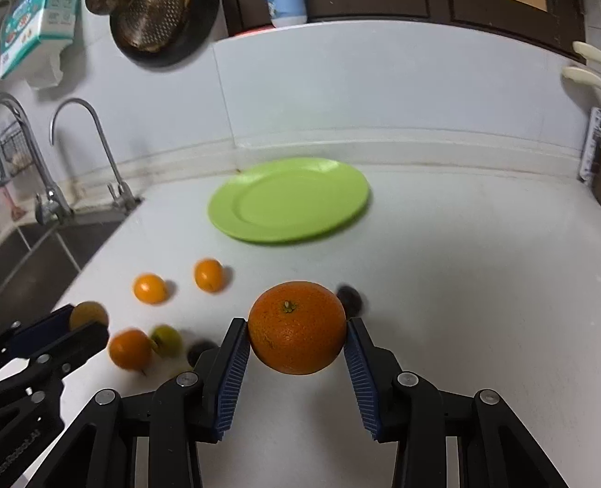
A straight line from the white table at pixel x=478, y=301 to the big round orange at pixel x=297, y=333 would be 20.6 cm long.
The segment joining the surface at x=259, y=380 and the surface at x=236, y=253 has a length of 16.0 cm.
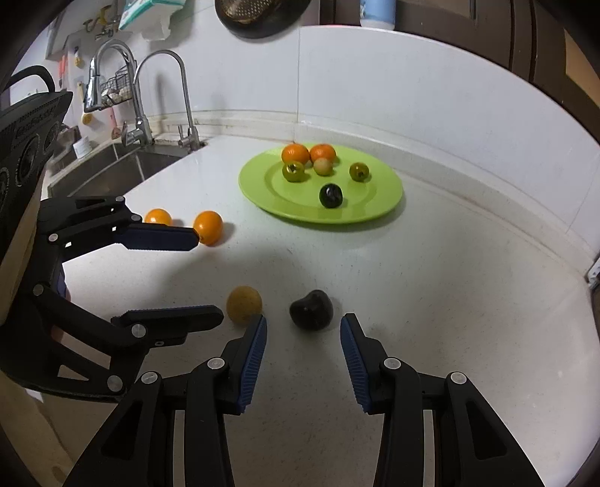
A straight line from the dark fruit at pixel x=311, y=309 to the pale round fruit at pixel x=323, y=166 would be 22.1 cm long.
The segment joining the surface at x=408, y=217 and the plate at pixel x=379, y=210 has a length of 5.4 cm.
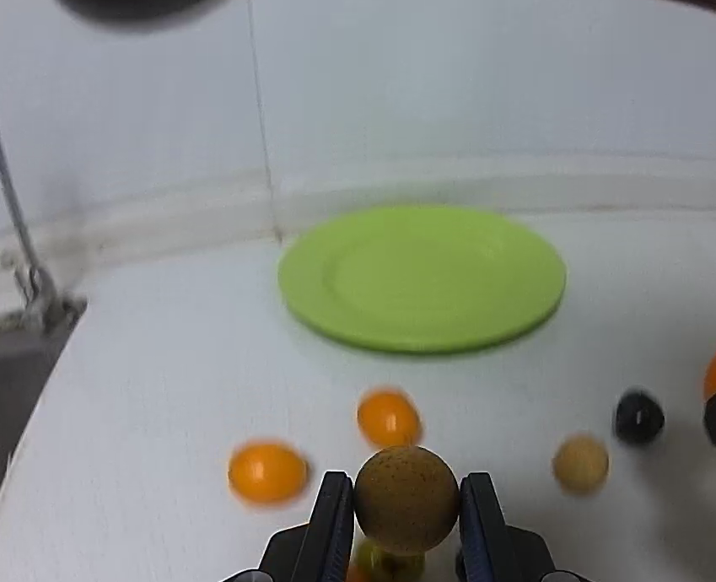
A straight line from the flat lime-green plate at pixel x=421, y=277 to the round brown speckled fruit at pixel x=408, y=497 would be 30.8 cm long.
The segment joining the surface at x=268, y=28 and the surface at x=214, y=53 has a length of 5.3 cm.
